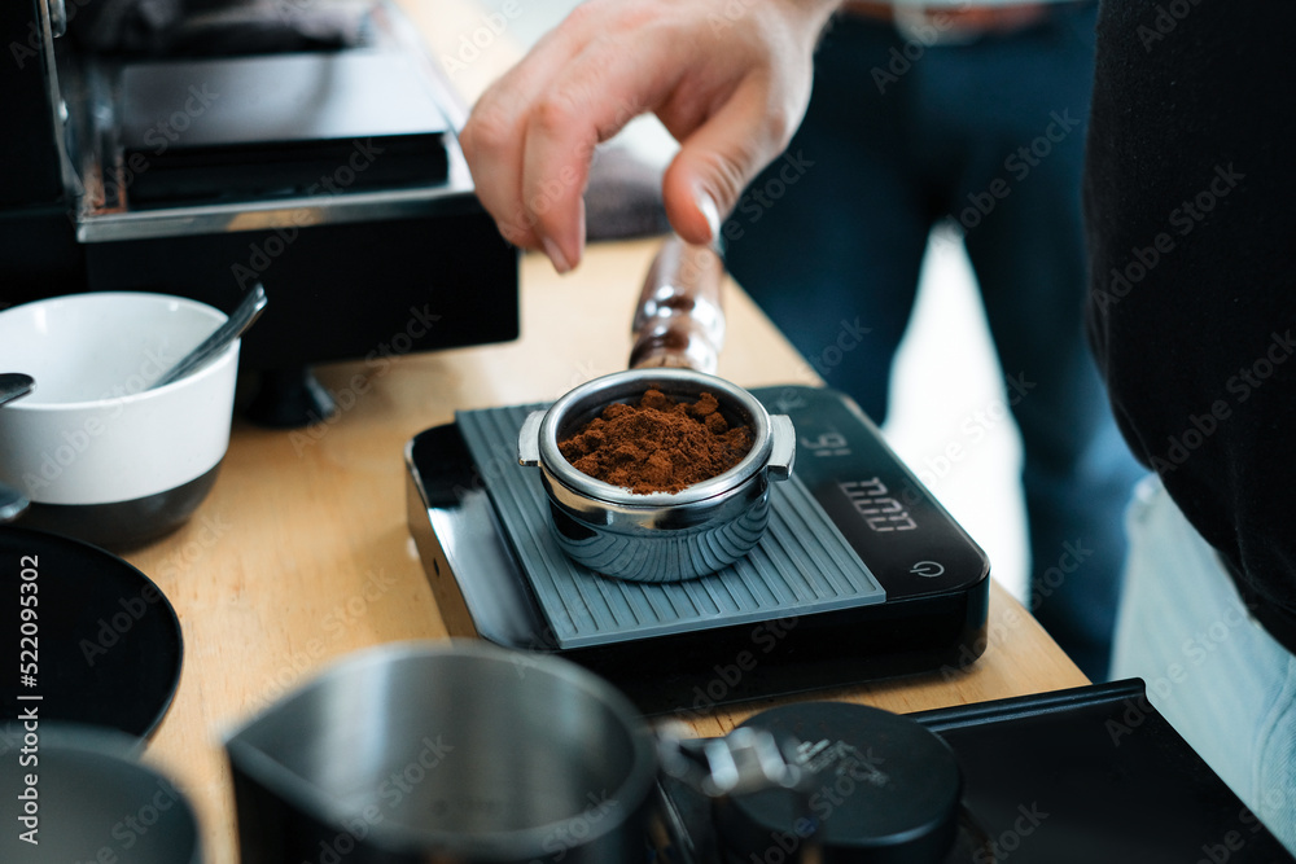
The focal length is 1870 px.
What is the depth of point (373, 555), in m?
0.62
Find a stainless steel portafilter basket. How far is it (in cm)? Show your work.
Location: (695, 508)
Endpoints: (640, 580), (695, 246)
Size in the image = sqrt((695 - 640)^2 + (580 - 246)^2) = 338 px
Physical size: about 9.9 cm
Depth = focal length * physical size / size in the image = 1870 * 9.9 / 338 = 54.8 cm
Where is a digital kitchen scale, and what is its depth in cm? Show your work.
Location: (722, 625)
Endpoints: (416, 542), (986, 588)
Size in the image = sqrt((986 - 416)^2 + (588 - 542)^2) = 572 px
Physical size: about 17.1 cm
Depth = focal length * physical size / size in the image = 1870 * 17.1 / 572 = 55.9 cm
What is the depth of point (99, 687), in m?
0.53
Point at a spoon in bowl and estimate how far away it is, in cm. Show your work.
Location: (218, 337)
Endpoints: (149, 389), (265, 295)
Size in the image = sqrt((265 - 149)^2 + (389 - 295)^2) = 149 px
Physical size: about 4.9 cm
Depth = focal length * physical size / size in the image = 1870 * 4.9 / 149 = 61.5 cm
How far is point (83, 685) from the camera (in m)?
0.53
